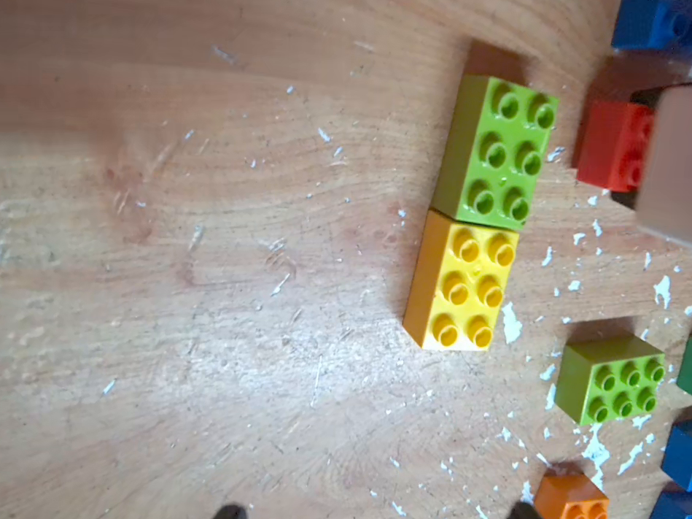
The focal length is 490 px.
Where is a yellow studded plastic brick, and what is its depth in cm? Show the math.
Pixel: (467, 255)
Edge pixels: (444, 349), (473, 226)
Span in the image = sqrt((473 - 444)^2 + (349 - 226)^2) = 126 px
Physical span: about 4.6 cm
Depth = focal length * physical span / span in the image = 490 * 4.6 / 126 = 17.9 cm
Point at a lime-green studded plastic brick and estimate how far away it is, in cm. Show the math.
Pixel: (496, 142)
Edge pixels: (447, 142), (542, 165)
Span in the image = sqrt((542 - 447)^2 + (165 - 142)^2) = 98 px
Physical span: about 3.6 cm
Depth = focal length * physical span / span in the image = 490 * 3.6 / 98 = 18.0 cm
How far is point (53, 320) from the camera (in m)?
0.16
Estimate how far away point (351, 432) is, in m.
0.21
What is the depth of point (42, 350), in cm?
15.9
